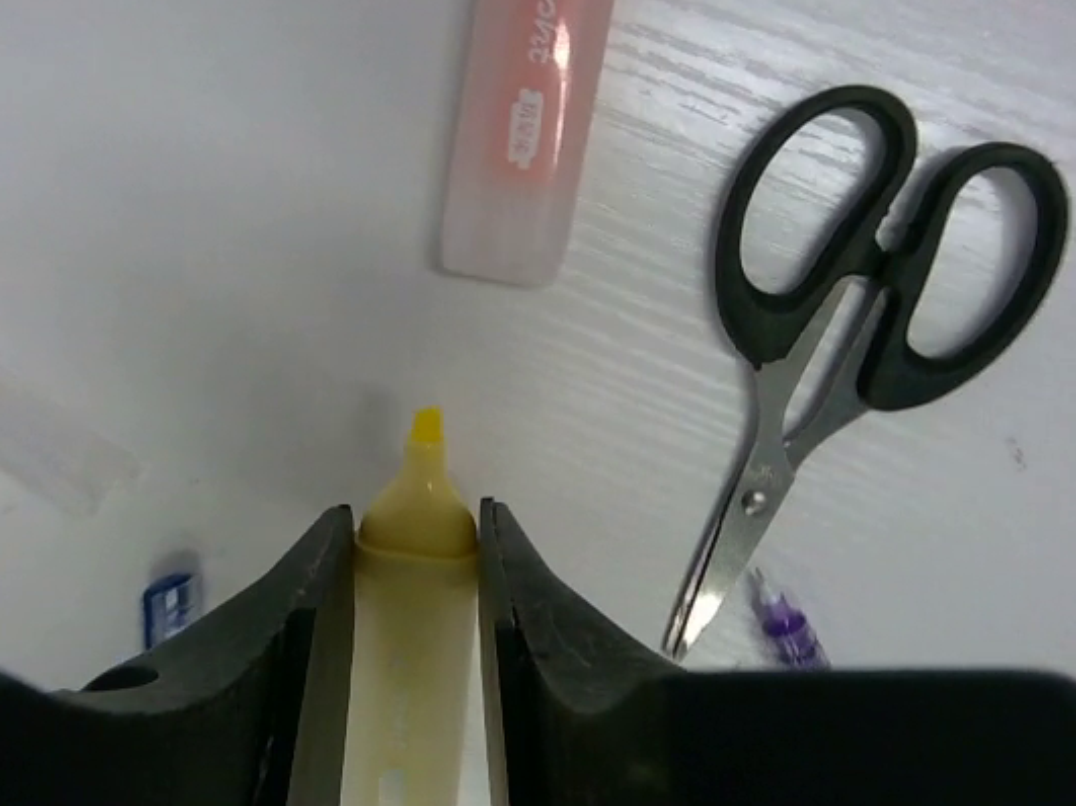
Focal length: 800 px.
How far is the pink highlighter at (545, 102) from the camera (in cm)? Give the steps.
True size ≈ 2.3 cm
Edge pixels: (465, 89), (591, 110)
Size in pixels = √((591 - 465)² + (110 - 89)²) = 128 px
Depth = focal length × true size / size in pixels = 800 × 2.3 / 128 = 14.4 cm
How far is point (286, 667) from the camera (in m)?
0.082
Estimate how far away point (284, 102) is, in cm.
15.4
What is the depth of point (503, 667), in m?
0.080
